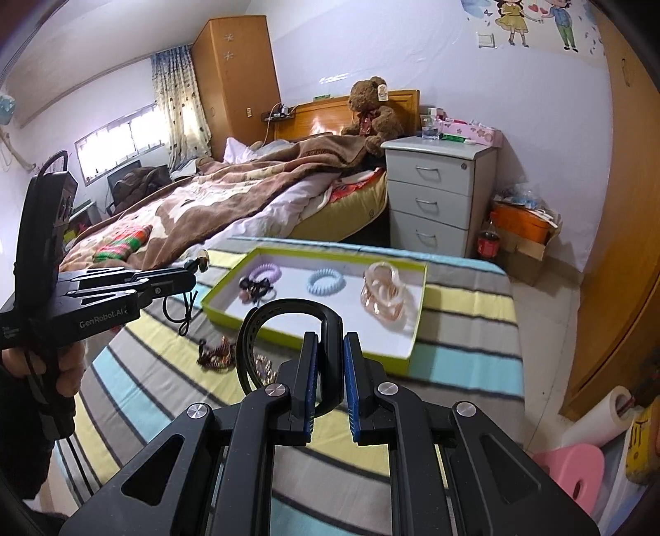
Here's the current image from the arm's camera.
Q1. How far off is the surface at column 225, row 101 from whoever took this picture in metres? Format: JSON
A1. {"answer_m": 1.689}

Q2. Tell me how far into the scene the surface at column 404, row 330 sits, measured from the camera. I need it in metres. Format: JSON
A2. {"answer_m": 0.281}

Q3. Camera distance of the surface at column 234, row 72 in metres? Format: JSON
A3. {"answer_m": 1.589}

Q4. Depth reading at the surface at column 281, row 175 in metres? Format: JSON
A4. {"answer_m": 1.023}

